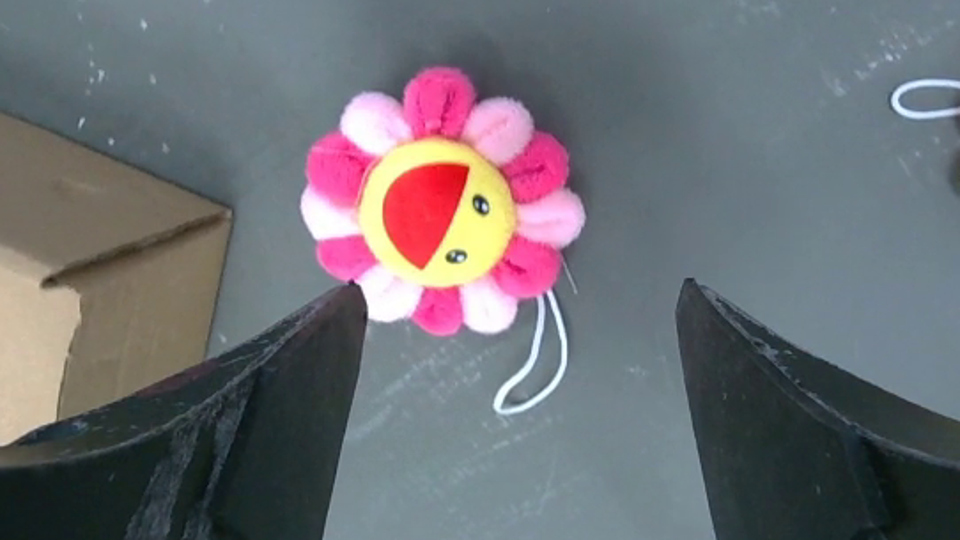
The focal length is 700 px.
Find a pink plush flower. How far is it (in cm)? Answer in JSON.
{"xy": [438, 202], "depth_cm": 17.2}
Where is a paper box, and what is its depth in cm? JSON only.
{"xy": [96, 255], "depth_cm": 15.8}
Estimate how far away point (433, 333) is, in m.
0.20
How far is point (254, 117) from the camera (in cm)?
20.0
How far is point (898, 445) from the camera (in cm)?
6.9
